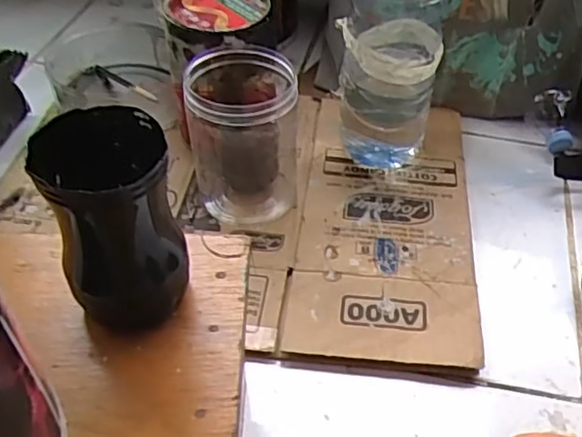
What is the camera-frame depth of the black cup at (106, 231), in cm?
30.3
